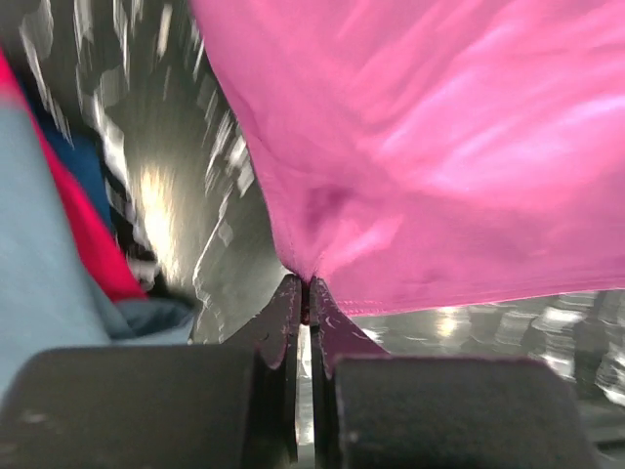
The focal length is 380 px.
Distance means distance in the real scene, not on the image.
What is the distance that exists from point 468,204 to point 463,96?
6.5 centimetres

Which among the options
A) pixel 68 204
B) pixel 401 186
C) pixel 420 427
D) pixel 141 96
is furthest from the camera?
pixel 401 186

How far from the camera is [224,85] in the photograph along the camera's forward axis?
0.203 m

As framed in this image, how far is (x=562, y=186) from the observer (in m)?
0.240

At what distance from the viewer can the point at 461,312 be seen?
0.253m

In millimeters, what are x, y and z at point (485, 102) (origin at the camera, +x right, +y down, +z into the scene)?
(100, -79, 220)

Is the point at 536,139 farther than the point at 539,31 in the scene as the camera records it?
Yes

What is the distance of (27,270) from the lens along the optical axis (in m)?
0.153

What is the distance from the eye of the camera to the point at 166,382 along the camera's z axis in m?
0.034

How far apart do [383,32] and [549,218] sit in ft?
0.508

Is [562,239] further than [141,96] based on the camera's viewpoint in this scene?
Yes

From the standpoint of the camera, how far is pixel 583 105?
0.735ft

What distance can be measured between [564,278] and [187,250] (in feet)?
0.801

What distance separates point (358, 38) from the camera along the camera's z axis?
0.658 feet

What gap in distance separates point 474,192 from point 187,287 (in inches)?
7.23

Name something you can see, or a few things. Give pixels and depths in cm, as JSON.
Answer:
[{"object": "red cloth", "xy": [83, 225], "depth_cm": 18.2}]

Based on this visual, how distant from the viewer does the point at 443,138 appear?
22.4 cm

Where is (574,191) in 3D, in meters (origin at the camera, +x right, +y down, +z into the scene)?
(0.166, -0.029, 0.240)
